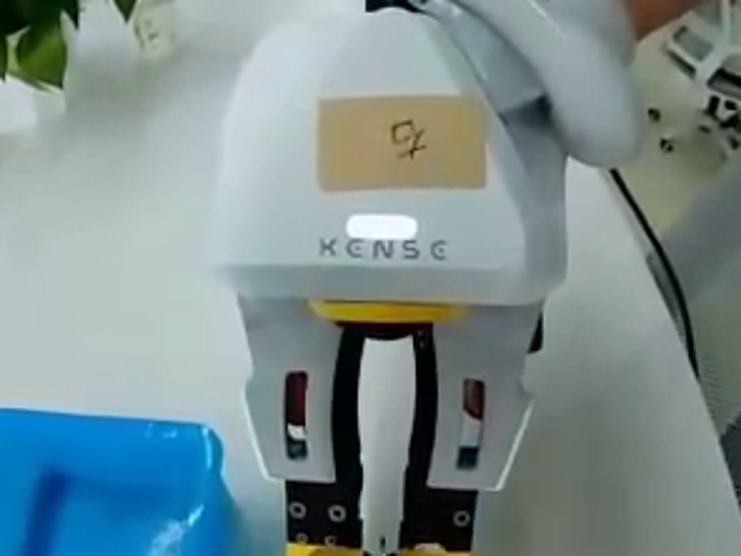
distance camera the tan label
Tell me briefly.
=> Depth: 8 centimeters.
